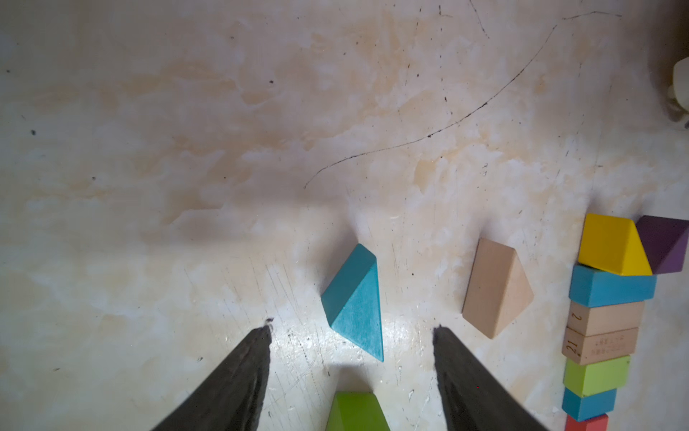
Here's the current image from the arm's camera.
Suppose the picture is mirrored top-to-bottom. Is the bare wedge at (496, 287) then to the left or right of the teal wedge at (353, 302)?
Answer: right
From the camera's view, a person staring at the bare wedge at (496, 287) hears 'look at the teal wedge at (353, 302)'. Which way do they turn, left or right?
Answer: left
